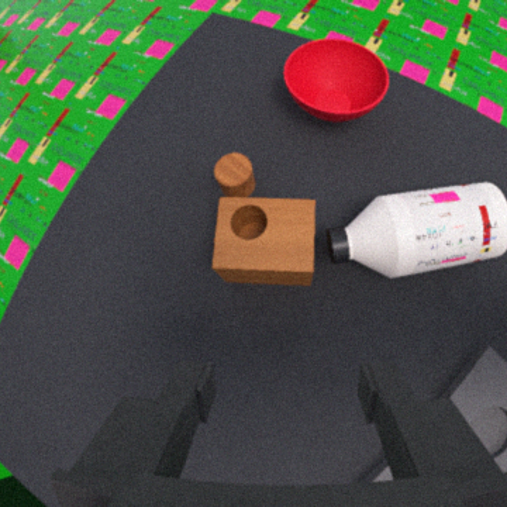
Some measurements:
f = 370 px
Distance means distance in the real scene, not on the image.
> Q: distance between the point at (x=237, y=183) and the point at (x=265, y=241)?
~71 mm
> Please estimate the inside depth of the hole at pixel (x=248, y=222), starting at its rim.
~41 mm
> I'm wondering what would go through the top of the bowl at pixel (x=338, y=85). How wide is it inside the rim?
~98 mm
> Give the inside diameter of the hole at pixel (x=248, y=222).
~29 mm
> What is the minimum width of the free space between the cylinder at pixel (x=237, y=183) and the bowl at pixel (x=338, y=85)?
~71 mm
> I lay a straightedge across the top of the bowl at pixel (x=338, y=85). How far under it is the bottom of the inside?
~50 mm
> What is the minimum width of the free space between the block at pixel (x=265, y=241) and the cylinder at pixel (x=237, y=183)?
~21 mm
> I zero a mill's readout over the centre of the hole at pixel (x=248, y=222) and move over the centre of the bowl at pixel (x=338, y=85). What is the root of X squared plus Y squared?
~175 mm
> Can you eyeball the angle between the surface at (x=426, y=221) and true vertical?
~86 deg
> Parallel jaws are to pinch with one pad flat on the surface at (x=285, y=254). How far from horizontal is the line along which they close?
~90 deg
